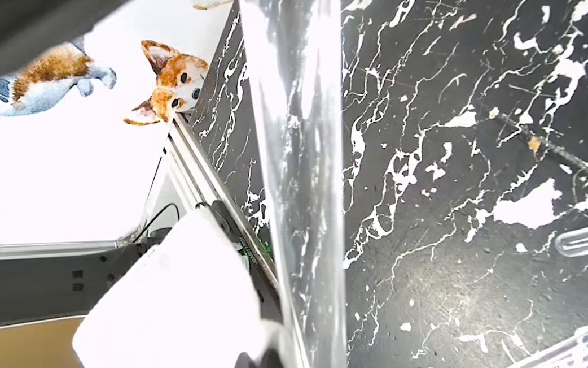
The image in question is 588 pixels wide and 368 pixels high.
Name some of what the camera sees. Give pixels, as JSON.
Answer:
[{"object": "white cloth", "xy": [169, 340]}]

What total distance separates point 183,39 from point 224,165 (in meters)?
0.211

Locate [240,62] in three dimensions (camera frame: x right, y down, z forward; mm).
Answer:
(-79, -162, 525)

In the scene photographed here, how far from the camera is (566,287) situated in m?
0.258

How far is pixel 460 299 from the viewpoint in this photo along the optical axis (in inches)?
11.98

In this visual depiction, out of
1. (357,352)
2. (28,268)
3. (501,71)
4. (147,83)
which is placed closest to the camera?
(501,71)

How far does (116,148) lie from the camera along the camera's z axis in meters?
0.636

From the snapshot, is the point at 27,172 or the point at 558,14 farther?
the point at 27,172

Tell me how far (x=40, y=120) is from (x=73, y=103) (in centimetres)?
5.2

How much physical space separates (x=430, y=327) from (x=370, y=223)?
91 millimetres

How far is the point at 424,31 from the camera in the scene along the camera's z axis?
12.95 inches

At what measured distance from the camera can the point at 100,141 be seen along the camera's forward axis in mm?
611

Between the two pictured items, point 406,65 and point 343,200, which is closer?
point 406,65

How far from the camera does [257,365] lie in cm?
9.0

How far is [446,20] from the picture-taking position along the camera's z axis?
315 mm

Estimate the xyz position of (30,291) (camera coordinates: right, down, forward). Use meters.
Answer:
(-0.220, 0.083, 0.303)

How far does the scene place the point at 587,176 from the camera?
25.1 centimetres

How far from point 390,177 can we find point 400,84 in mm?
78
